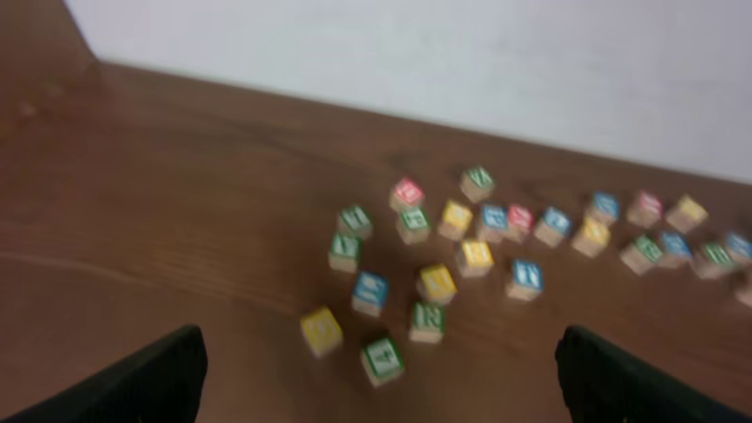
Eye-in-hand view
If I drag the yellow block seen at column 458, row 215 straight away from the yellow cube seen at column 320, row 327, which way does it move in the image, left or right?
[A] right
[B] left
A
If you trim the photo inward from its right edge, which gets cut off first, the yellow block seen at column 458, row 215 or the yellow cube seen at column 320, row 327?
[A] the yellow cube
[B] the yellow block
B
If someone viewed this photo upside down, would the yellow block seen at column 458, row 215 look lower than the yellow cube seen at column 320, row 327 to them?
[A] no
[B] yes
B
